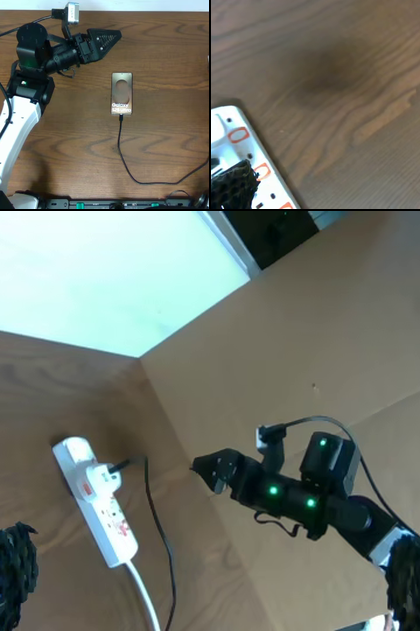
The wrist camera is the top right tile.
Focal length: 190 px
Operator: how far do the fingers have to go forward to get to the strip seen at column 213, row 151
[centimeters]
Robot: about 10.3 centimetres
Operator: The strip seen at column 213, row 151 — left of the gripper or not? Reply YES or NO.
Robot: YES
